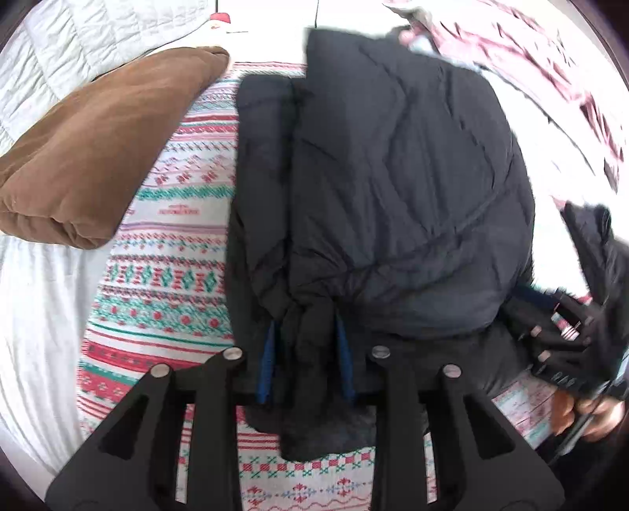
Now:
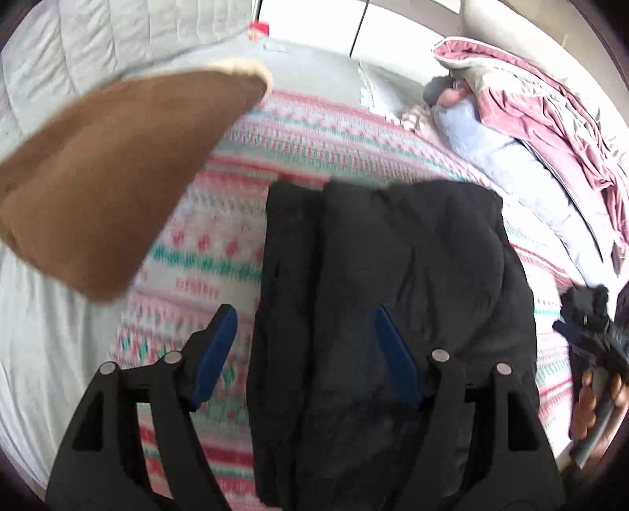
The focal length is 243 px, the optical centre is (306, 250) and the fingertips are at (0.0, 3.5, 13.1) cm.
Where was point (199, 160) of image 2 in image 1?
[175, 119]
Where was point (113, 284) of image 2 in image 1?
[102, 225]
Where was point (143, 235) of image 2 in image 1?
[128, 176]
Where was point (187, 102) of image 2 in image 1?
[158, 74]
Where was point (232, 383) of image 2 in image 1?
[214, 288]
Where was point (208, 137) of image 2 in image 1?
[180, 97]
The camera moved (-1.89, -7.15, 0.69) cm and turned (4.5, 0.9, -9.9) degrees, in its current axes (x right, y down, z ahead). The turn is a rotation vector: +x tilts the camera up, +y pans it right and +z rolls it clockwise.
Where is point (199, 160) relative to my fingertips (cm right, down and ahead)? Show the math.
In image 1: (175, 119)
Lens distortion: too large to triangulate
Depth ~ 22.4 cm
Right of the camera ~ -11.2 cm
Down from the camera ~ -9.5 cm
From the fingertips = (right, down, depth) - fingertips = (-11.2, -9.5, 22.4) - (0.0, 3.5, 13.1) = (-11.2, -13.0, 9.3) cm
Between the fingers? no
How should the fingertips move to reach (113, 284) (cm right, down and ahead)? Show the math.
In image 1: (102, 225)
Lens distortion: too large to triangulate
Depth ~ 14.6 cm
Right of the camera ~ -15.3 cm
Down from the camera ~ 2.7 cm
From the fingertips = (right, down, depth) - fingertips = (-15.3, 2.7, 14.6) - (0.0, 3.5, 13.1) = (-15.3, -0.8, 1.5) cm
Between the fingers? no
